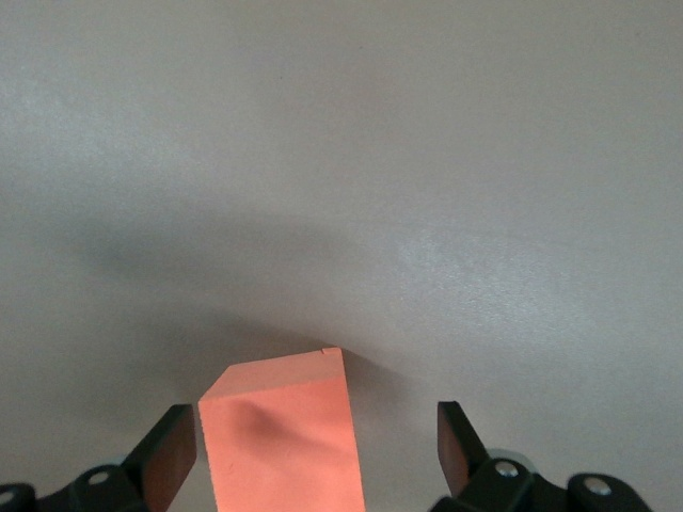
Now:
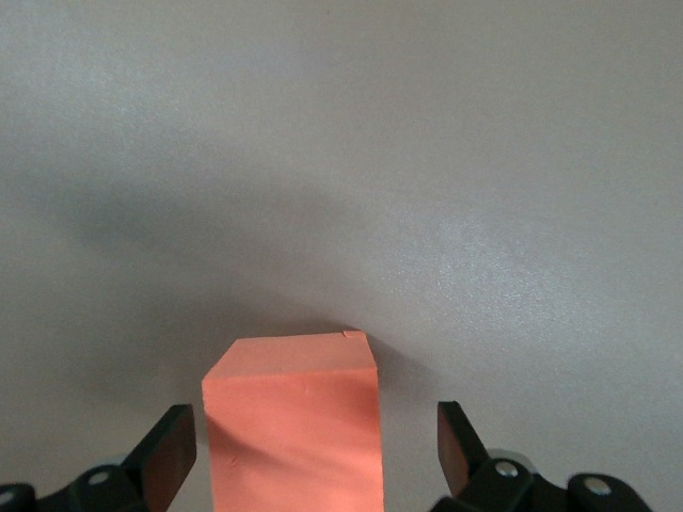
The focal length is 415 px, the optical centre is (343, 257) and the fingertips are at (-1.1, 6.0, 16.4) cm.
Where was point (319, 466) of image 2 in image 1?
[305, 468]
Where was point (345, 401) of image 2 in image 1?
[322, 409]
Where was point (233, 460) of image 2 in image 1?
[230, 467]
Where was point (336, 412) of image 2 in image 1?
[316, 419]
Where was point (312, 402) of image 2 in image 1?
[295, 411]
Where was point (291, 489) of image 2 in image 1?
[283, 489]
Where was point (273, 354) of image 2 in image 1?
[260, 374]
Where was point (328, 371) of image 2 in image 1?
[307, 385]
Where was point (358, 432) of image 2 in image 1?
[335, 436]
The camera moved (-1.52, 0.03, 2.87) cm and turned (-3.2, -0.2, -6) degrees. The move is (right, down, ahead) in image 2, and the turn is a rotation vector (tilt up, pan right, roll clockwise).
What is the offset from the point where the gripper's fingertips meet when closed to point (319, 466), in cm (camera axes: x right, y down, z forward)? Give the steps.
Match in image 1: (305, 468)
Lens distortion: small
Corrected for the turn = (305, 468) rotated by (3.2, 0.2, 6) degrees = (287, 435)
Shift in x = 287 - 319 = -32 px
Pixels from centre = 287 - 343 = -56 px
Depth = (focal length * move right - pixels from centre * move ahead) / shift = (415 * (-1.52) - (-56) * 2.87) / (-32) = (-630.8 - (-160.72)) / (-32) = -470.08 / (-32) = 14.7 cm
Right of the camera = (x - centre x) * depth / focal length = (319 - 343) * 14.7 / 415 = -0.9 cm
Down from the camera = (y - centre y) * depth / focal length = (466 - 257) * 14.7 / 415 = 7.4 cm
Offset = (right, down, depth) - fingertips = (-0.9, 7.4, 14.7) - (-1.1, 6.0, 16.4) = (0.2, 1.4, -1.7) cm
Would closing now pinch that exact spot? maybe
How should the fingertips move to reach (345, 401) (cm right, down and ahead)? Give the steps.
Match in image 1: (322, 409)
Lens distortion: small
Corrected for the turn = (322, 409) rotated by (3.2, 0.2, 6) degrees = (310, 380)
Shift in x = 310 - 345 = -35 px
Pixels from centre = 310 - 343 = -33 px
Depth = (focal length * move right - pixels from centre * move ahead) / shift = (415 * (-1.52) - (-33) * 2.87) / (-35) = (-630.8 - (-94.71)) / (-35) = -536.09 / (-35) = 15.3 cm
Right of the camera = (x - centre x) * depth / focal length = (345 - 343) * 15.3 / 415 = 0.1 cm
Down from the camera = (y - centre y) * depth / focal length = (401 - 257) * 15.3 / 415 = 5.3 cm
Offset = (right, down, depth) - fingertips = (0.1, 5.3, 15.3) - (-1.1, 6.0, 16.4) = (1.2, -0.7, -1.1) cm
Would closing now pinch that exact spot? yes
